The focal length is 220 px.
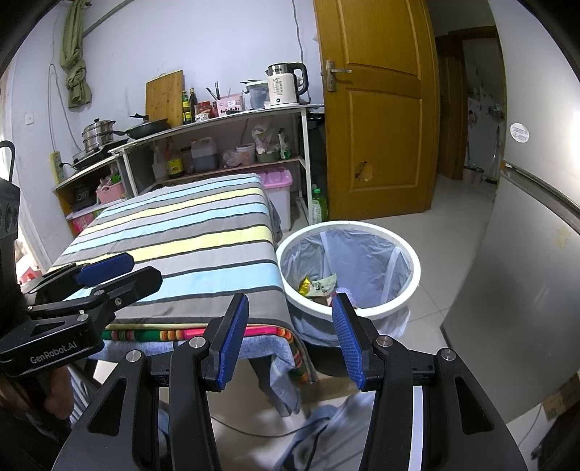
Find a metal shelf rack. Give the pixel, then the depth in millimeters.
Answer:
[232, 145], 1400 millimeters

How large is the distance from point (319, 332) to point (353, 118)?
115.1cm

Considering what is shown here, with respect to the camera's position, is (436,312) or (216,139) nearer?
(436,312)

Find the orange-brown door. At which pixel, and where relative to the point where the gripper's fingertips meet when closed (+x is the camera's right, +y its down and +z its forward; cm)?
(377,108), offset (50.1, -79.9, 89.6)

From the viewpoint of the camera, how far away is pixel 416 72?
2.927 ft

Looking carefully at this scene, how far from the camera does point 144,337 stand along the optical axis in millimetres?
193

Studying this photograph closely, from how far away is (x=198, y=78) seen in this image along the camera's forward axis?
1.107m

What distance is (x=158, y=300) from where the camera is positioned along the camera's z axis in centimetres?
24.1

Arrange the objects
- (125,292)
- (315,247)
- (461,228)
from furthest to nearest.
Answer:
(461,228), (315,247), (125,292)

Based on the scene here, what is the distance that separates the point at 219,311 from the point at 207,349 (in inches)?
6.34

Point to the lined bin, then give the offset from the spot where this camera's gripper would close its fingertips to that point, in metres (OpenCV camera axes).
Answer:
(411, 253), offset (0.208, -0.019, 0.210)

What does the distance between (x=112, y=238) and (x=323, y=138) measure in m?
1.240

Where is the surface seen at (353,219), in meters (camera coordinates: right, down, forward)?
(0.418, -0.158, 1.392)

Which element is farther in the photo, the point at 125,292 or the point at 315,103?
the point at 315,103

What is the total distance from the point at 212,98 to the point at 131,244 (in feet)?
4.219

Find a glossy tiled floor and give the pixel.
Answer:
(446, 235)

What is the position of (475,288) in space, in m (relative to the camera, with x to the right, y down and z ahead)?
(0.556, 0.135, 0.479)

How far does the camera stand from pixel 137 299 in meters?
0.117

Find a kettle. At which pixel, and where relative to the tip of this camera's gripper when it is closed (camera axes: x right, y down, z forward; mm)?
[282, 87], offset (-28, -773, 736)

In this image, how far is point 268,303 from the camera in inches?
9.21

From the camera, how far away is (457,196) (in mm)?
1708

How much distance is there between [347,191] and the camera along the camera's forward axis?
1.290 metres
